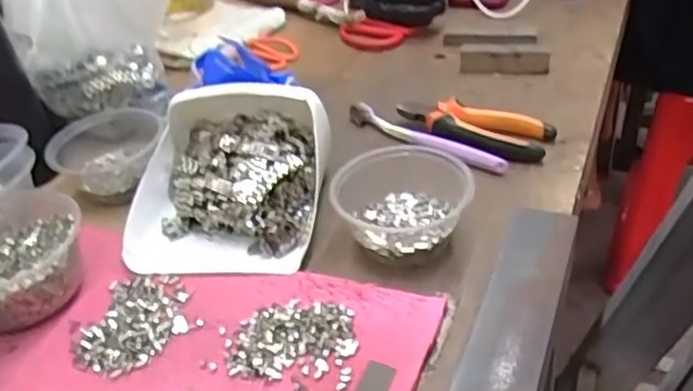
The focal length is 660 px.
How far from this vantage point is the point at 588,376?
39.57 inches

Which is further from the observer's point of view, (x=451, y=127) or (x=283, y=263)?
(x=451, y=127)

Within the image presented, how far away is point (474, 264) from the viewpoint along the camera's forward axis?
49.4 cm

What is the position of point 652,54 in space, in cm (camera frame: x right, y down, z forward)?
(57.2, -26.3, 124.1)

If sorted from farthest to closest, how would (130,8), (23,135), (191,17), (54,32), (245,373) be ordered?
1. (191,17)
2. (130,8)
3. (54,32)
4. (23,135)
5. (245,373)

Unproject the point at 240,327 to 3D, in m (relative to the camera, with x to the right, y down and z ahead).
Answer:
(-0.073, 0.091, 0.457)

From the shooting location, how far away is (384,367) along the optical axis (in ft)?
1.373

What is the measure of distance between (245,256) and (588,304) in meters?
1.020

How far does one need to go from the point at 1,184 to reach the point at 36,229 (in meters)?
0.096

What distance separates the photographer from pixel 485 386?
1.335ft

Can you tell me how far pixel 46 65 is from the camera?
0.651m

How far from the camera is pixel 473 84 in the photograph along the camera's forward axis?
72.6 cm

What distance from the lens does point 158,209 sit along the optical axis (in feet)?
1.860

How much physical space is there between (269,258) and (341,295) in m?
0.073

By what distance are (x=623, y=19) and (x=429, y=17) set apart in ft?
0.779

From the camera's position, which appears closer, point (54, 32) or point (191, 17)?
point (54, 32)

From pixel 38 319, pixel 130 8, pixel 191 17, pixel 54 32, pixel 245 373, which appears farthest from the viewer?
pixel 191 17

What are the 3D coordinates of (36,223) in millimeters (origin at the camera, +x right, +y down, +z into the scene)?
(-247, 22, 528)

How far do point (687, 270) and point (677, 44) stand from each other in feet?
1.766

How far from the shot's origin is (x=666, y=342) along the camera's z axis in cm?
97.9

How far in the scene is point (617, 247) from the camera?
135.5 centimetres

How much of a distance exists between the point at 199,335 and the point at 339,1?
0.638 metres
